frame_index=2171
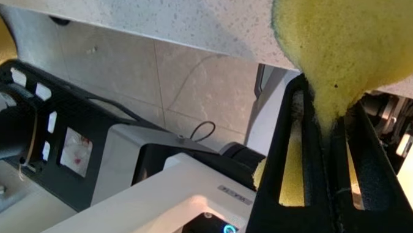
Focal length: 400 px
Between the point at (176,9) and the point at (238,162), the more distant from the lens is the point at (238,162).
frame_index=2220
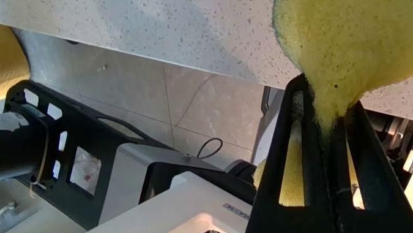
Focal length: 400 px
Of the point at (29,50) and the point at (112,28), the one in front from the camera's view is the point at (112,28).
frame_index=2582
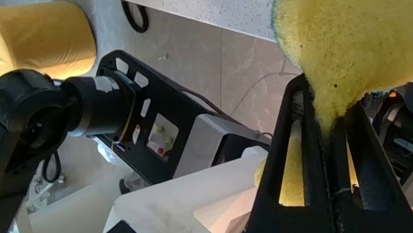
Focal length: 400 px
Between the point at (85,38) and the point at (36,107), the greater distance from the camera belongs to the point at (85,38).
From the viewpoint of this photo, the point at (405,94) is 0.938 m away.
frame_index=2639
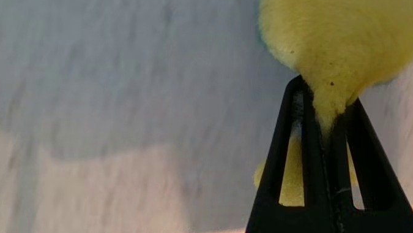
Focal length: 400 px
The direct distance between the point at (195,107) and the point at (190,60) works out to 0.016 m.
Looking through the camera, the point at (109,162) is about 0.135 m away.
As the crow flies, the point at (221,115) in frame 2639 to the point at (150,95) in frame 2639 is 0.025 m.
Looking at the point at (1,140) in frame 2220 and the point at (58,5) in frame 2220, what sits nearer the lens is the point at (58,5) in frame 2220.
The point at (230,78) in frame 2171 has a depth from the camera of 1.435 m.
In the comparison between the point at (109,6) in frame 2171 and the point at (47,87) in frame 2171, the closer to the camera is the point at (109,6) in frame 2171.
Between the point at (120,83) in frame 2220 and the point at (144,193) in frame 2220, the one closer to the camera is the point at (144,193) in frame 2220.
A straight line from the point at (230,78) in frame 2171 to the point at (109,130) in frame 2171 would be 0.962 m long.
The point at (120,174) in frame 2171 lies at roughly 0.504 m from the camera.
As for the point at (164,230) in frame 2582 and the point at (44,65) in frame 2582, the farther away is the point at (44,65) in frame 2582.
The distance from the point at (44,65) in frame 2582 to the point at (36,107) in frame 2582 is 1.707 m.
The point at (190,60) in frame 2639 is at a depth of 0.136 m.
